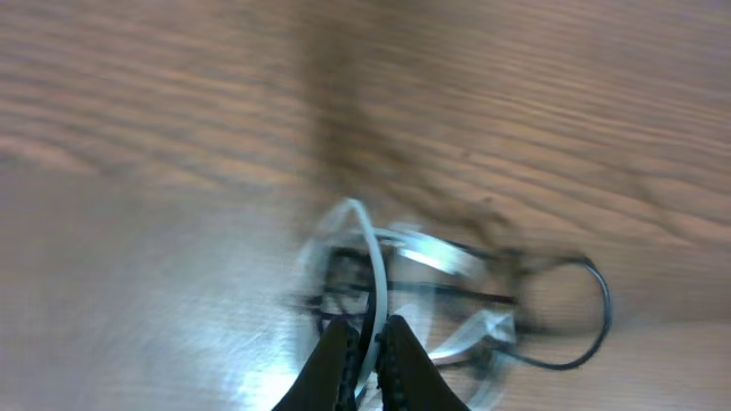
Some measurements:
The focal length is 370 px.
Q1. Please tell me the depth of pixel <671, 147> as seen from the camera.
A1. I'd say 29.2cm.

Q2. What depth would a depth sensor at the camera report for pixel <531, 131>?
A2. The depth is 27.1cm.

Q3. How far does the camera sit from pixel <79, 372>?
A3. Roughly 23.4cm.

Q4. What distance separates pixel <107, 282> from the camera?
A4. I'd say 23.2cm.

